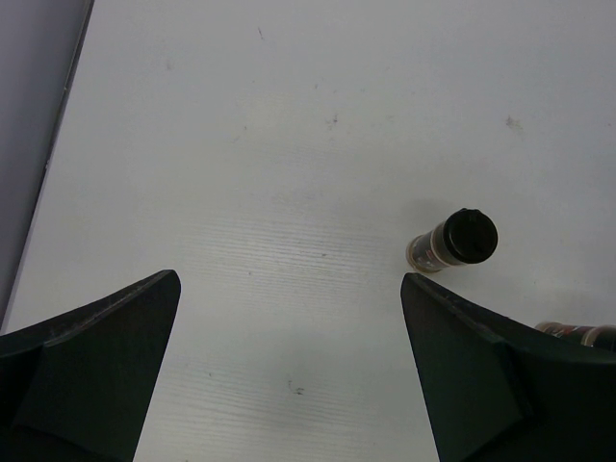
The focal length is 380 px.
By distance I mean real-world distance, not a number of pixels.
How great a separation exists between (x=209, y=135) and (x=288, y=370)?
0.250 metres

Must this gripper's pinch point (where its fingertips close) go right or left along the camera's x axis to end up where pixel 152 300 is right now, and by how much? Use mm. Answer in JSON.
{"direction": "left", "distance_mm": 45}

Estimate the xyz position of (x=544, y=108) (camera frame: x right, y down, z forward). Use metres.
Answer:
(0.263, -0.141, 0.406)

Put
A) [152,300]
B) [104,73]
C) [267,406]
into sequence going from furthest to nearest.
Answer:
[104,73] > [267,406] > [152,300]

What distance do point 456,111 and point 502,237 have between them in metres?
0.143

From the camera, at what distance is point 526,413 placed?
6.8cm

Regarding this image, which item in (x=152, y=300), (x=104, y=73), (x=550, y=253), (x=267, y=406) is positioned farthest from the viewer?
(x=104, y=73)

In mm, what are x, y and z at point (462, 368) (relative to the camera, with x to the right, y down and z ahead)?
(40, 33, 95)

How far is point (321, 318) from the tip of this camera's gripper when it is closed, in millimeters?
221

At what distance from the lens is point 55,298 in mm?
359

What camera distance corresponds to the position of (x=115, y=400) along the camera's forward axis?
100 mm

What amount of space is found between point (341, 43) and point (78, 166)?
310 millimetres

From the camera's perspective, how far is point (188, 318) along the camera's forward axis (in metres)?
0.359

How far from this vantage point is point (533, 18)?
427mm

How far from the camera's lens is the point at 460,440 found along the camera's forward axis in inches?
3.78

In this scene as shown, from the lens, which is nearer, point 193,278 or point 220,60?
point 193,278

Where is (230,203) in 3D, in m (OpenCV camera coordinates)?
(-0.074, -0.034, 0.380)

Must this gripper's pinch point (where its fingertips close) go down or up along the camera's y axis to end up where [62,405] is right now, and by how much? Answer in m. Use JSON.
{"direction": "down", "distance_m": 0.018}

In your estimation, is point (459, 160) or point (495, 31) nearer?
point (459, 160)

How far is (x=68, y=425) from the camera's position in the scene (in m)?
0.080

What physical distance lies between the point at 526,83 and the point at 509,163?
0.324 feet

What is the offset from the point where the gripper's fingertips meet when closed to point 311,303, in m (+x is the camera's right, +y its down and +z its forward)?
(0.013, 0.047, 0.214)

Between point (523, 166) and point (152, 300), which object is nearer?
point (152, 300)

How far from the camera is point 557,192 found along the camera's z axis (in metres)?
0.389

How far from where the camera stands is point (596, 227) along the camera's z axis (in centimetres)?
38.2

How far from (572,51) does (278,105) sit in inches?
13.30

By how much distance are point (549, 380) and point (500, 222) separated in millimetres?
360
